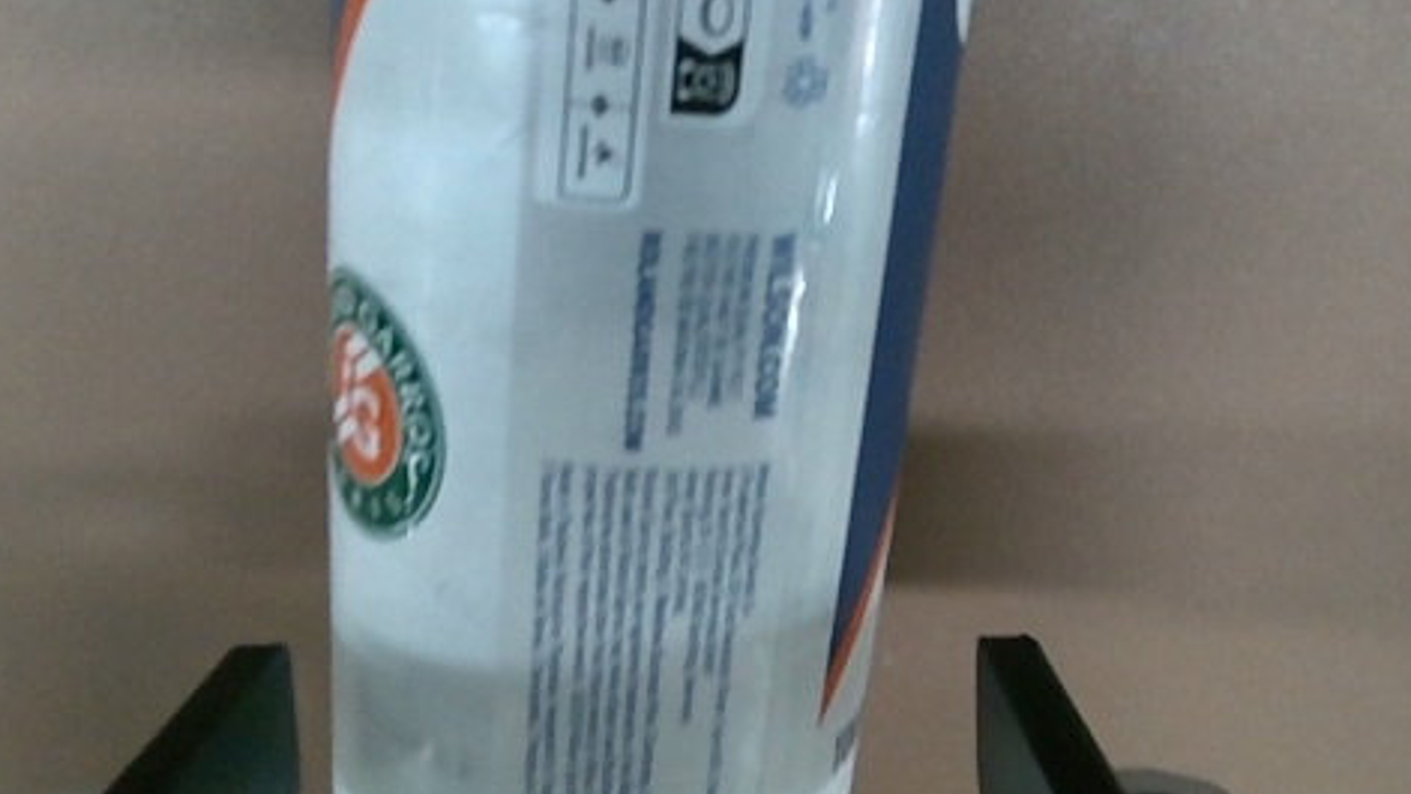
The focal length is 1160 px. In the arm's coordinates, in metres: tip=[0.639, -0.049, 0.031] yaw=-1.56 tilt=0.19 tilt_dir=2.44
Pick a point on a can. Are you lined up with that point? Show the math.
Can: at (645, 268)
Where the gripper would land: (638, 660)
Gap right in the image ~ 0.010 m
Gap up in the image ~ 0.070 m
Image right, in the arm's axes = (cos(yaw), sin(yaw)) = (cos(-1.56), sin(-1.56)) = (0.011, -1.000)
Image up, in the arm's axes = (-sin(yaw), cos(yaw)) = (1.000, 0.011)
Move = gap right * image right + gap up * image up = 0.010 * (0.011, -1.000) + 0.070 * (1.000, 0.011) = (0.070, -0.009) m
Target = tip + move = (0.639, -0.049) + (0.070, -0.009) = (0.709, -0.058) m
Distance to move = sqrt(0.070**2 + (-0.009)**2) = 0.071 m
Lined up (within 0.02 m)? 0.071 >= 0.02, so no
